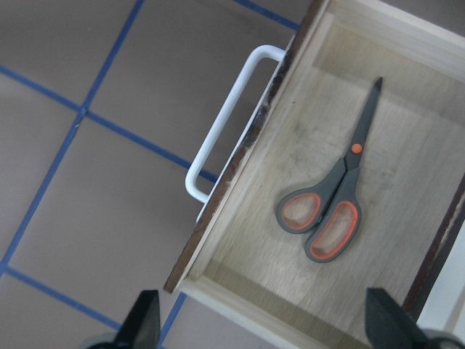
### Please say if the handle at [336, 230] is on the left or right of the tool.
right

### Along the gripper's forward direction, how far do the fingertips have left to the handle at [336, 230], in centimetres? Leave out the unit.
17.8

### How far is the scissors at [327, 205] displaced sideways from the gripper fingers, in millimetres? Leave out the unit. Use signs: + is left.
-81

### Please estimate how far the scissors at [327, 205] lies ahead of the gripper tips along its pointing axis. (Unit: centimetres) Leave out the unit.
18.1

